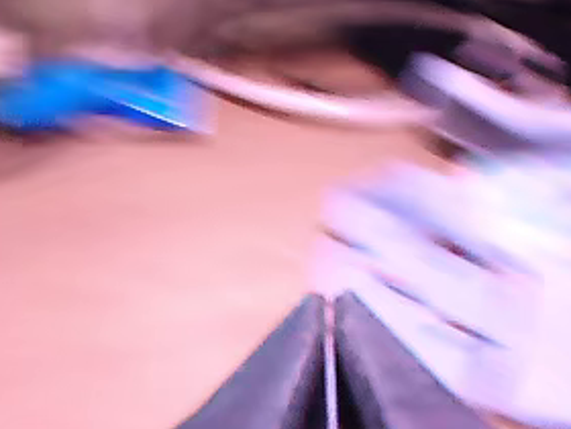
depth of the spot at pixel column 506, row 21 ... 72.5 cm
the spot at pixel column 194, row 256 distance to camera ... 44.5 cm
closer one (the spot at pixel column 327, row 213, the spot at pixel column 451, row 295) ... the spot at pixel column 451, row 295
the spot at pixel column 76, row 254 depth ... 44.7 cm
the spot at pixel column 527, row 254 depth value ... 44.1 cm
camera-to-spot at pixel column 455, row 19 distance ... 72.1 cm
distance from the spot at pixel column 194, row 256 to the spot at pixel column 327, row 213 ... 7.7 cm
